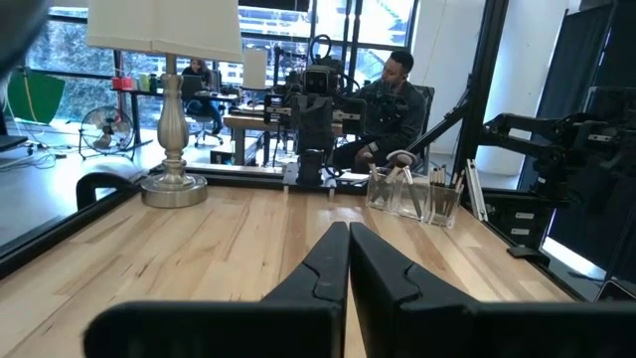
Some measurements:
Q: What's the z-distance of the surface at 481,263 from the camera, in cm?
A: 51.0
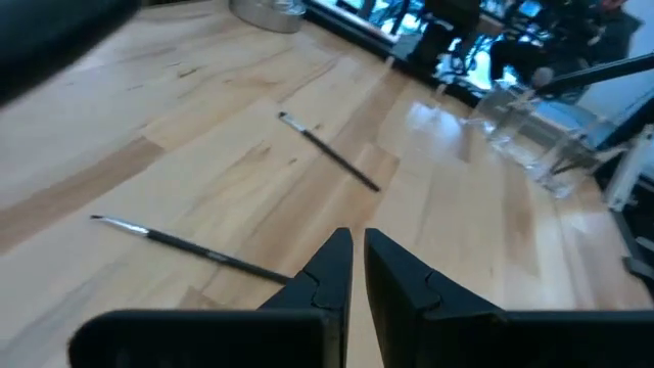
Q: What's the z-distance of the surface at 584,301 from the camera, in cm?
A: 32.9
